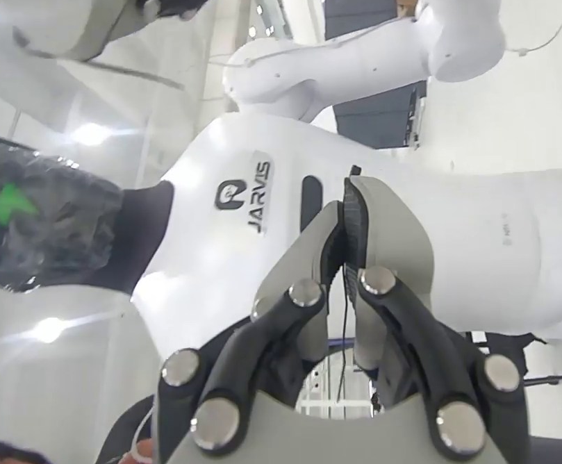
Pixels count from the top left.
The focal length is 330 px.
How far does point <544, 431> lie from the point of view of this shot?
a) 0.87 metres
b) 0.48 metres
c) 2.86 metres
d) 1.58 metres

d

What's the spatial distance between point <417, 120> and point <59, 168>?
a) 1.35 metres
b) 3.90 metres
c) 6.64 metres
d) 2.29 metres

b

Between point <43, 417> and point <547, 269>, what's the distance?
a) 1.55 metres
b) 4.77 metres
c) 8.36 metres
d) 2.72 metres

b

